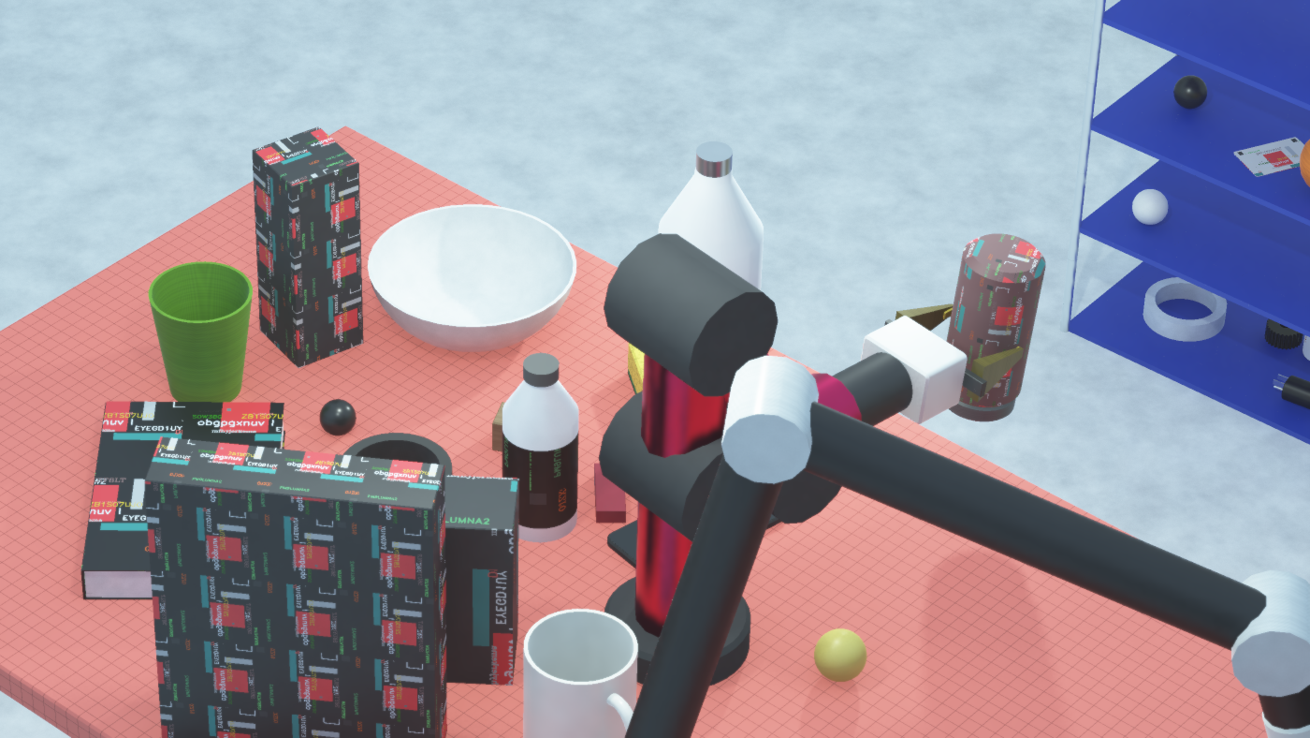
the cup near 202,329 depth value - 3.40 m
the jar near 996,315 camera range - 3.28 m
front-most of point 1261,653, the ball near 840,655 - point 1261,653
